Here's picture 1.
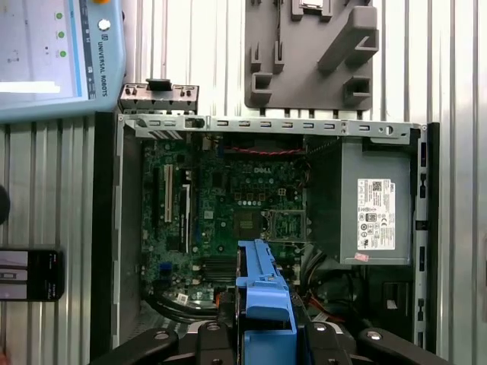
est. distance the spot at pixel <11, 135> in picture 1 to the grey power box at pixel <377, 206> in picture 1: 53 cm
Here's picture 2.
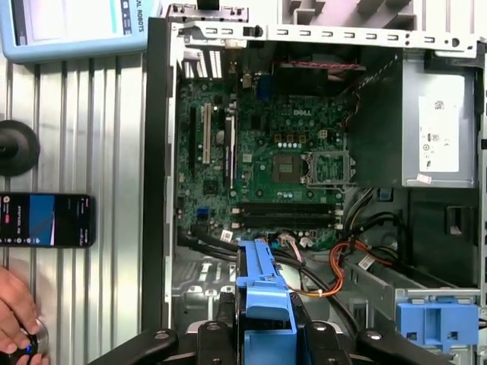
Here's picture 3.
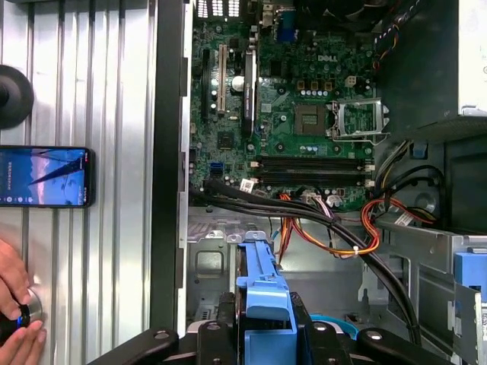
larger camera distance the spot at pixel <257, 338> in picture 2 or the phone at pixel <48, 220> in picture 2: the phone at pixel <48, 220> in picture 2
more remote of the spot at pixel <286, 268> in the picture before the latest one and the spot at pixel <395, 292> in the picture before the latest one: the spot at pixel <286, 268> in the picture before the latest one
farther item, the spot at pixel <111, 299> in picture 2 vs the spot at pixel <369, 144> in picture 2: the spot at pixel <111, 299> in picture 2
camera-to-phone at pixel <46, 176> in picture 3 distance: 38 cm
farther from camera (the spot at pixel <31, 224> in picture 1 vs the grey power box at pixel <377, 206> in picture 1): the spot at pixel <31, 224> in picture 1
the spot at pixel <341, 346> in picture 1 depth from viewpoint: 10 cm
